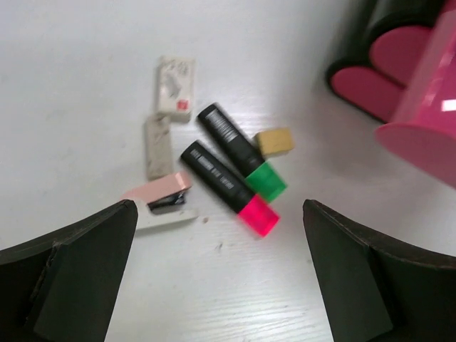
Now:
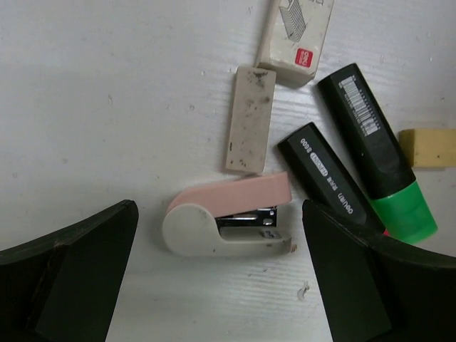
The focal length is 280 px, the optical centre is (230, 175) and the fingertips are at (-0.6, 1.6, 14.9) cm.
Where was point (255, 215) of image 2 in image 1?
[172, 198]
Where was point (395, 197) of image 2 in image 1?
[255, 173]
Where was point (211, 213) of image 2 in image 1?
[144, 201]
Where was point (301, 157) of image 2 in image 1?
[192, 161]
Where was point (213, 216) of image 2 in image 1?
[146, 203]
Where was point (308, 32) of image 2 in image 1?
[181, 92]
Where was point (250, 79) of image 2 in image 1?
[154, 123]
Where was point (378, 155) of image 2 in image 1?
[238, 151]
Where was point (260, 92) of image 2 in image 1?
[161, 129]
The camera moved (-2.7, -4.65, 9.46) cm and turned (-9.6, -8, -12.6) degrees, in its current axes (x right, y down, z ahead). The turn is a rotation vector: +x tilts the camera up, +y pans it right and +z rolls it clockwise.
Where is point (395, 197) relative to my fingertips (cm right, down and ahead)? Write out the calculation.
Same point in image 1: (255, 173)
Lens distortion: small
Without the rotation = (255, 173) rotated by (9.6, 8, 12.6) degrees = (301, 135)
Shift in x = 301 - 395 = -94 px
Pixels from centre = 301 - 230 = 71 px
Depth = (focal length · move right - pixels from centre · move ahead) / shift = (280 · (-2.7) - 71 · 9.46) / (-94) = (-756 - 671.66) / (-94) = -1427.66 / (-94) = 15.2 cm
Right of the camera = (x - centre x) · depth / focal length = (395 - 230) · 15.2 / 280 = 9.0 cm
Down from the camera = (y - centre y) · depth / focal length = (197 - 175) · 15.2 / 280 = 1.2 cm
From the fingertips = (right, down, depth) - fingertips = (9.0, 1.2, 15.2) - (-0.6, 1.6, 14.9) = (9.6, -0.4, 0.3) cm
Between the fingers? no
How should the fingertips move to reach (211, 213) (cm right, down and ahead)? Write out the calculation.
Same point in image 1: (144, 201)
Lens distortion: small
Without the rotation = (144, 201) rotated by (9.6, 8, 12.6) degrees = (186, 140)
Shift in y = 140 - 213 = -73 px
Pixels from centre = 140 - 175 = -35 px
Depth = (focal length · move down - pixels from centre · move ahead) / shift = (280 · (-4.65) - (-35) · 9.46) / (-73) = (-1302 - (-331.1)) / (-73) = -970.9 / (-73) = 13.3 cm
Right of the camera = (x - centre x) · depth / focal length = (211 - 230) · 13.3 / 280 = -0.9 cm
Down from the camera = (y - centre y) · depth / focal length = (213 - 175) · 13.3 / 280 = 1.8 cm
From the fingertips = (right, down, depth) - fingertips = (-0.9, 1.8, 13.3) - (-0.6, 1.6, 14.9) = (-0.3, 0.2, -1.6) cm
Between the fingers? maybe
